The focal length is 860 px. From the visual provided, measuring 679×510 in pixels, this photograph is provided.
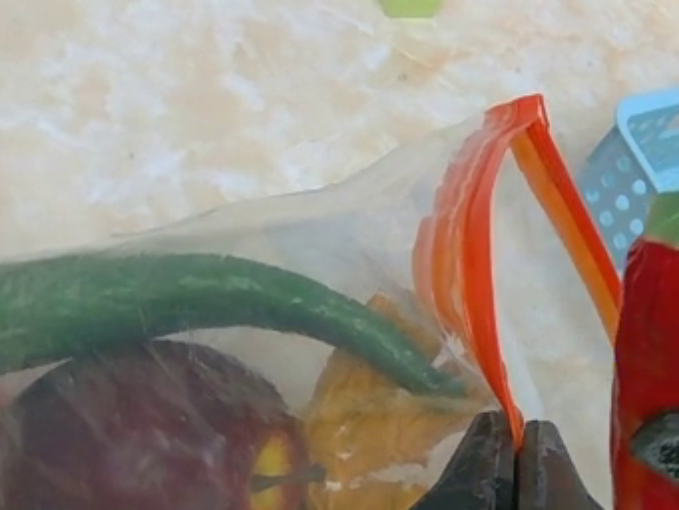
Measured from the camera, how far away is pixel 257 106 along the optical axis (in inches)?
18.02

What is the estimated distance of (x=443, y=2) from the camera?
1.807 feet

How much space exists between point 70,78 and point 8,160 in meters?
0.054

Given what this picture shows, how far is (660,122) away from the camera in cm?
45.9

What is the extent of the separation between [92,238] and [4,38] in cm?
10.5

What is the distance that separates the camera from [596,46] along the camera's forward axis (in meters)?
0.587

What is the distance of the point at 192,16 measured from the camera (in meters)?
0.471

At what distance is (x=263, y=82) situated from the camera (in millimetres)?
467

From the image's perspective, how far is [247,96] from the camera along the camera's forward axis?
1.502ft

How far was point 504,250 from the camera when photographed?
0.469 metres

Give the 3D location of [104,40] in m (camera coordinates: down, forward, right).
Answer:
(-0.100, 0.445, -0.107)

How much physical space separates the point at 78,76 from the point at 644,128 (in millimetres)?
282

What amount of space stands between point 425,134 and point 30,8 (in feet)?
0.651

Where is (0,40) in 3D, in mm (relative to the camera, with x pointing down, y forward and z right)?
(-93, 426, -146)

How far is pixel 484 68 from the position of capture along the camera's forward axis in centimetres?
53.4

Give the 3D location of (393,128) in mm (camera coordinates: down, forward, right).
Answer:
(-69, 483, 31)
